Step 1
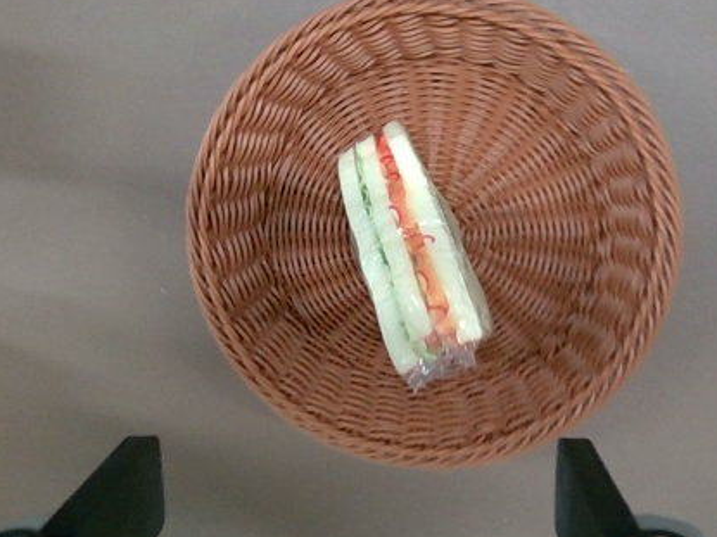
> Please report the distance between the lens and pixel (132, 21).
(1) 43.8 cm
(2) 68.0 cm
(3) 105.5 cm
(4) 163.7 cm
1
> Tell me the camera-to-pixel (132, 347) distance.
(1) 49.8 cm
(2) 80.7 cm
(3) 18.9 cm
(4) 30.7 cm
1
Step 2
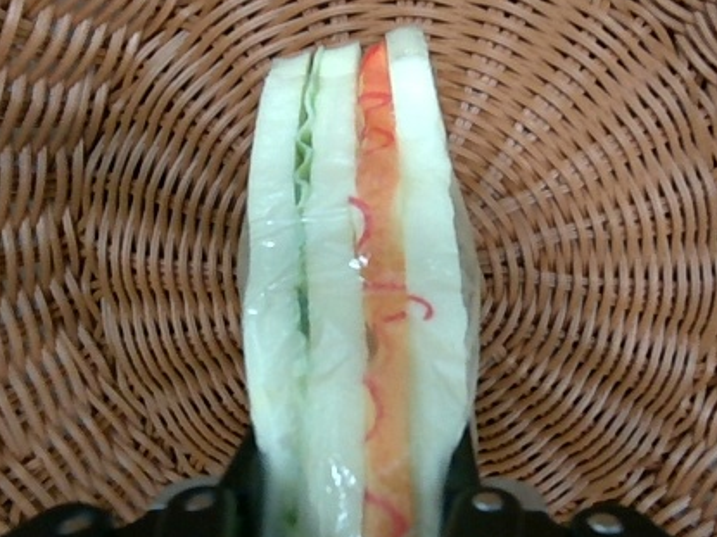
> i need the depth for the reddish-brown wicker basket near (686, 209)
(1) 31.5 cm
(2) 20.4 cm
2
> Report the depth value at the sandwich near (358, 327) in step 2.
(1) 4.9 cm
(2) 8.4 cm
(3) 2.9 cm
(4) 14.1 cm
4
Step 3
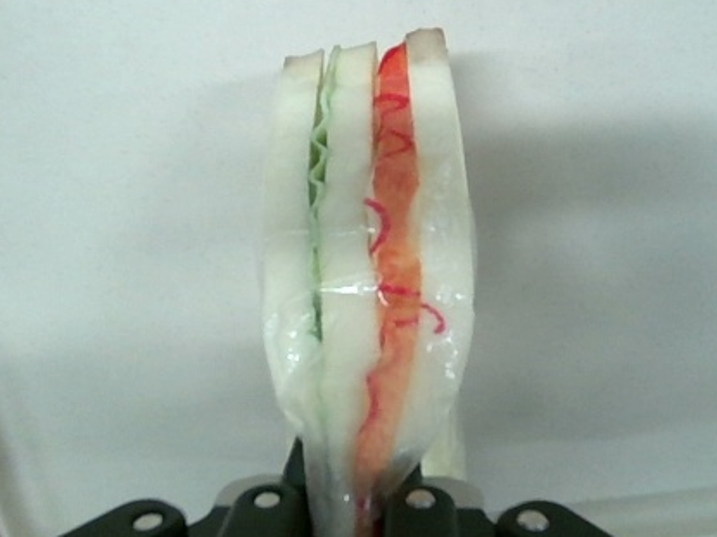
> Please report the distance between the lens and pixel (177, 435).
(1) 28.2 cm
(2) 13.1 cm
1
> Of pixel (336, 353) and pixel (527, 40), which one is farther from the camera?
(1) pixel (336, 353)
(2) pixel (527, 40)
2
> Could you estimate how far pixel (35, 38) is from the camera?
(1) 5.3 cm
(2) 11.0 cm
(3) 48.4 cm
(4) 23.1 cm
4
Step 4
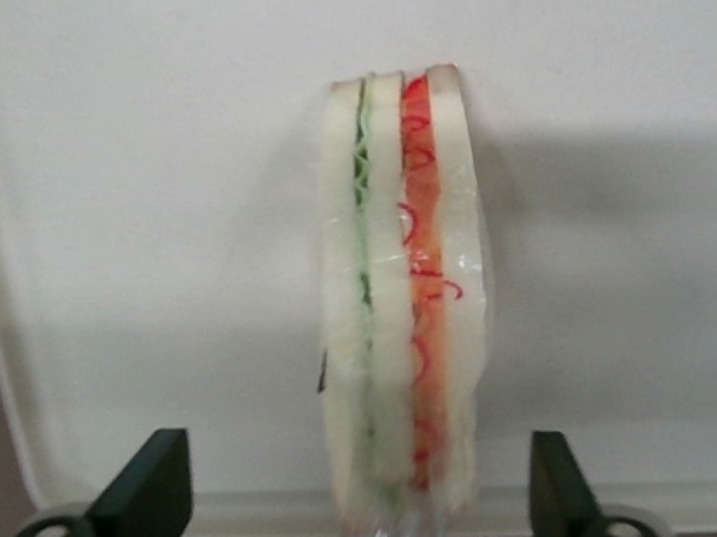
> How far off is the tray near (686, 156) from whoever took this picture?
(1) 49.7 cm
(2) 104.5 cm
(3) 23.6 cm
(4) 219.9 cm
3
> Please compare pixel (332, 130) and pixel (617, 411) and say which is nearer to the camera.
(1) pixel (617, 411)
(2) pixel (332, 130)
2
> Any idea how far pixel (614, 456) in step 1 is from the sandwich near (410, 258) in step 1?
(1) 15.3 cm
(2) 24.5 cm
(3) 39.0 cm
2
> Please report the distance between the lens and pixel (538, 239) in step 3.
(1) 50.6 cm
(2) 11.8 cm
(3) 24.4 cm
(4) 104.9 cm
3
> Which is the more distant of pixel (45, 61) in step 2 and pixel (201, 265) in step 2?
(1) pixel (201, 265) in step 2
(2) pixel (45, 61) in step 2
1
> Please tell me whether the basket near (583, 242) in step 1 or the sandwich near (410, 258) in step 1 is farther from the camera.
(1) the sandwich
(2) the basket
2
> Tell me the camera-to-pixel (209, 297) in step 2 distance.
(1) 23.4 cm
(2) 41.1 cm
1
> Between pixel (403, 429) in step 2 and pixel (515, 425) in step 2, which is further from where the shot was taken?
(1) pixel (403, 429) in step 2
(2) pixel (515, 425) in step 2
2
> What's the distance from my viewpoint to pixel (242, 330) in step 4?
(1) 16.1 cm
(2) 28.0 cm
2
